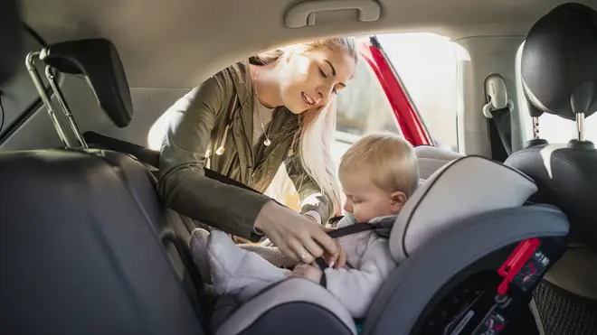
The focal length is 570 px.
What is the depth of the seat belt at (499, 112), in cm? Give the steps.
Edge pixels: (498, 73), (497, 160)
Real size ≈ 26.8 cm
Apparent size = √((498 − 497)² + (160 − 73)²) = 87 px
Distance = focal length × real size / apparent size = 570 × 26.8 / 87 = 175.6 cm
